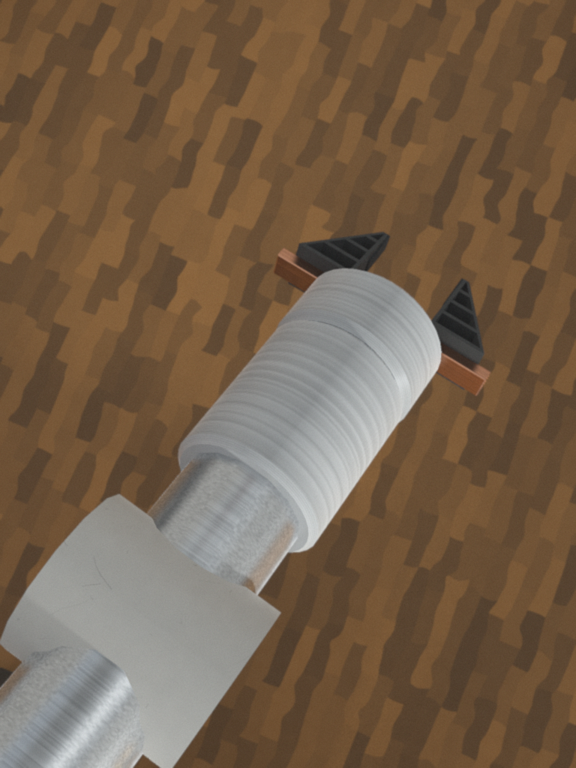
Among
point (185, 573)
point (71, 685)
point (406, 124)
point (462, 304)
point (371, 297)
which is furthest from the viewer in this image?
point (406, 124)

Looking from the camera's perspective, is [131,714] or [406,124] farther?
[406,124]

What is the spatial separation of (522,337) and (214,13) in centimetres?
61.6

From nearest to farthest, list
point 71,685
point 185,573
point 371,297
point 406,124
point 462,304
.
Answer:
point 71,685 < point 185,573 < point 371,297 < point 462,304 < point 406,124

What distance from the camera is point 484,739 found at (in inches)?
52.26

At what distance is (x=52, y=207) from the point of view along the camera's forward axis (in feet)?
4.77

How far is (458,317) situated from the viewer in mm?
524

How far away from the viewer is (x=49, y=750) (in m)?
0.36

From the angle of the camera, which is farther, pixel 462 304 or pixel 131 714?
pixel 462 304

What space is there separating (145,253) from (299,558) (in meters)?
0.45

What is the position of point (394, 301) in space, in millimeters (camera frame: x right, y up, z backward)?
(47, 36, -481)

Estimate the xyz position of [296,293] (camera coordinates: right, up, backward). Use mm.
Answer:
(11, 119, -1433)

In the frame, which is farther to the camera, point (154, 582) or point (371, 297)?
point (371, 297)

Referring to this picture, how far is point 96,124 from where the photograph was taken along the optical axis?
1.48 meters

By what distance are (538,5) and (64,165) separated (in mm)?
692

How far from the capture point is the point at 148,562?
1.289ft

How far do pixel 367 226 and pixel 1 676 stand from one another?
73.1 cm

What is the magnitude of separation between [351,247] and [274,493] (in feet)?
0.50

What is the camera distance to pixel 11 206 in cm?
145.5

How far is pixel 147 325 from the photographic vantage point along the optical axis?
142.5 cm

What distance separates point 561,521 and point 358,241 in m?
0.93

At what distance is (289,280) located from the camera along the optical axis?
53.0cm

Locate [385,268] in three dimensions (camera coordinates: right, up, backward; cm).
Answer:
(13.0, 15.3, -143.9)
